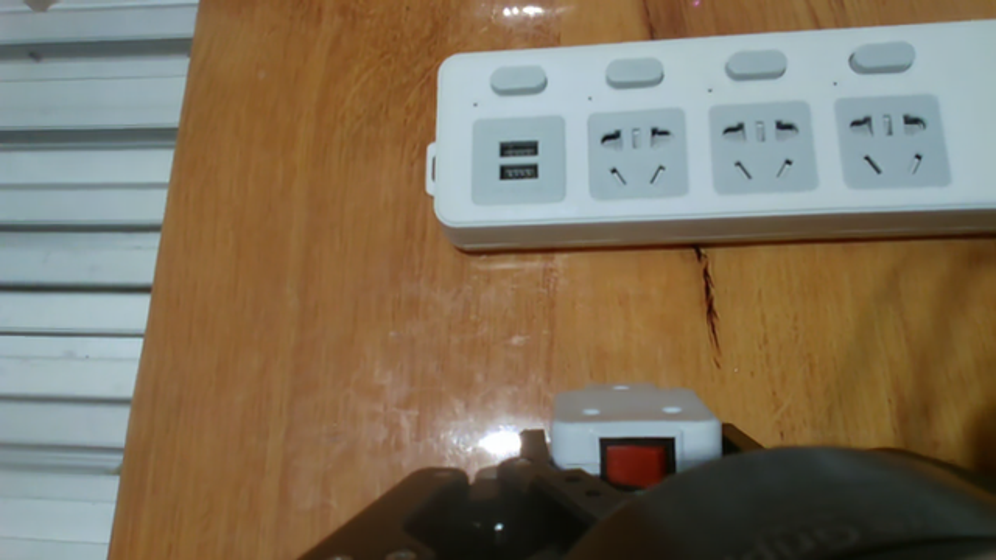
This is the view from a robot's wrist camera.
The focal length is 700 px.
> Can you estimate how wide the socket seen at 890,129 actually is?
Approximately 3.3 cm.
